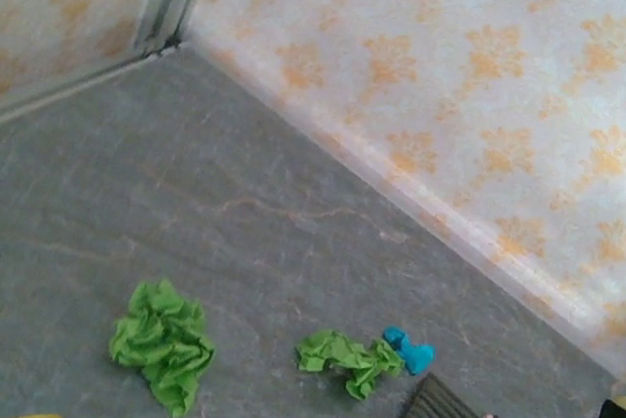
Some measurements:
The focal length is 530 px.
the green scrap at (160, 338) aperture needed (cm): 5.4
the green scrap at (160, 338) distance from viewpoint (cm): 29.6
